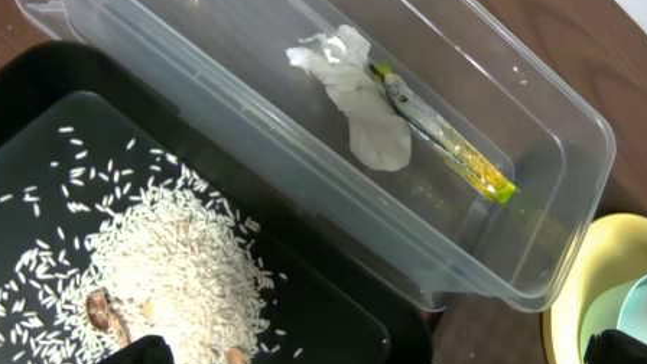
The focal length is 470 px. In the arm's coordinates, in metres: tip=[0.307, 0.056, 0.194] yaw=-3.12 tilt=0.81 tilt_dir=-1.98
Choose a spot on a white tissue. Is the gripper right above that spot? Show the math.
White tissue: at (353, 99)
Where the gripper would land: (237, 330)
Error right in the picture ≈ 0.054 m
Error up in the picture ≈ 0.142 m
Picture right, in the arm's axes = (cos(yaw), sin(yaw)) = (cos(-3.12), sin(-3.12)) = (-1.000, -0.022)
Picture up, in the arm's axes = (-sin(yaw), cos(yaw)) = (0.022, -1.000)
Move = error right * picture right + error up * picture up = 0.054 * (-1.000, -0.022) + 0.142 * (0.022, -1.000) = (-0.051, -0.143) m
Goal = tip + move = (0.307, 0.056) + (-0.051, -0.143) = (0.256, -0.087) m
Distance to move = sqrt((-0.051)^2 + (-0.143)^2) = 0.152 m
Lined up (within 0.02 m)? 0.152 >= 0.02, so no
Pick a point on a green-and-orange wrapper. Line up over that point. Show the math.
Green-and-orange wrapper: at (446, 149)
Where the gripper would land: (237, 330)
Error right in the picture ≈ 0.121 m
Error up in the picture ≈ 0.117 m
Picture right, in the arm's axes = (cos(yaw), sin(yaw)) = (cos(-3.12), sin(-3.12)) = (-1.000, -0.022)
Picture up, in the arm's axes = (-sin(yaw), cos(yaw)) = (0.022, -1.000)
Move = error right * picture right + error up * picture up = 0.121 * (-1.000, -0.022) + 0.117 * (0.022, -1.000) = (-0.118, -0.120) m
Goal = tip + move = (0.307, 0.056) + (-0.118, -0.120) = (0.189, -0.064) m
Distance to move = sqrt((-0.118)^2 + (-0.120)^2) = 0.168 m
Lined up before the move (within 0.02 m)? 0.168 >= 0.02, so no
